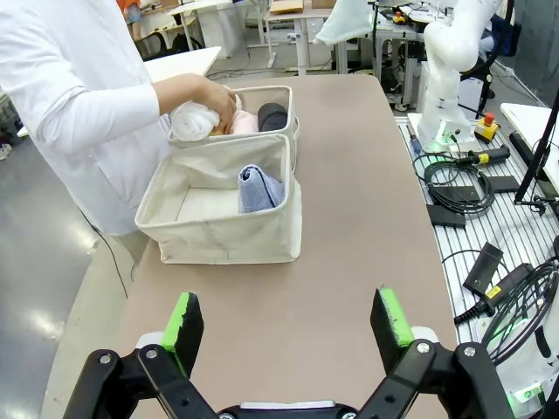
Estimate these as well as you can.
Operator: What's the z-distance of the spot at pixel (210, 38) from the camera? No need to be exact. Reply in plain English.
Robot: The camera is 3.66 metres from the spot at pixel (210, 38).
Operator: Compare the dark grey towel @ (272, 116) with the spot at pixel (149, 227): which one is closer to the camera? Reply in plain English.
Robot: The spot at pixel (149, 227), by the look of it.
Operator: What's the camera's distance to the spot at pixel (46, 109)? No need to be exact. Reply in plain English.
Robot: Its depth is about 0.41 metres.
Operator: Measure the straight-line distance from the dark grey towel @ (272, 116) to the spot at pixel (411, 47). No need to be exact. Reply in plain English.
Robot: I get 2.09 metres.
Operator: Tell me the distance between the camera and the spot at pixel (348, 202). No need to be exact. Reply in plain English.
Robot: It's 0.66 metres away.
Operator: Is the spot at pixel (194, 177) or is the spot at pixel (69, 239) the farther one from the camera? Reply in plain English.
Robot: The spot at pixel (69, 239), it's more distant.
Operator: I'd like the distance from the camera to the spot at pixel (411, 47). No need to be exact. Reply in plain English.
Robot: The spot at pixel (411, 47) sits about 2.15 metres away.
Operator: Next, the distance between the spot at pixel (210, 38) and the spot at pixel (46, 109). No need to be exact. Reply in plain English.
Robot: 3.92 metres
